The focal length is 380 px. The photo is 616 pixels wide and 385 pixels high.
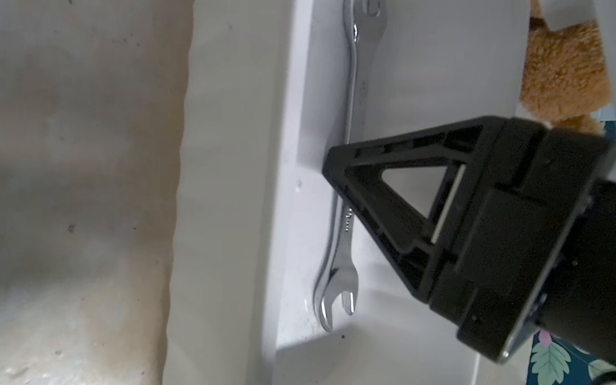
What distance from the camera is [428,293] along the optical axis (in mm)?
132

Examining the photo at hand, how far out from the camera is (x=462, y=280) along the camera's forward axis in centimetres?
12.3

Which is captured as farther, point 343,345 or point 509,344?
point 343,345

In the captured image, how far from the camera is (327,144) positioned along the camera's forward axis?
19.1 centimetres

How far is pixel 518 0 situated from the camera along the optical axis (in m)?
0.178

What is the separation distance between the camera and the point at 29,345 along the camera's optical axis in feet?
0.331

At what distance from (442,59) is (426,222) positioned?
0.088 metres

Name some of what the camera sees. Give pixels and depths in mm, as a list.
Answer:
- silver wrench (358, 86): 201 mm

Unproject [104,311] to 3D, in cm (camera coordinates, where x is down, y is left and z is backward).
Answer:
(3.8, 7.0, -11.8)

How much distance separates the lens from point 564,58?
0.360m

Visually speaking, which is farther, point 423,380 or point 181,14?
point 423,380

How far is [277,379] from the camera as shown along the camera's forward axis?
182 millimetres

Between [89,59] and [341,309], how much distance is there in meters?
0.165

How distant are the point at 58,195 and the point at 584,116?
0.449 m

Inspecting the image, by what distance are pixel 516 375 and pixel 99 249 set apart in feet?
2.132

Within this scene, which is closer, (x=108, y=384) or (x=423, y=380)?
(x=108, y=384)

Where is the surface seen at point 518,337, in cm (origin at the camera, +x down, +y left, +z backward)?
(3.9, -5.8, -11.7)

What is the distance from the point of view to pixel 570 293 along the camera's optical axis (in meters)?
0.115
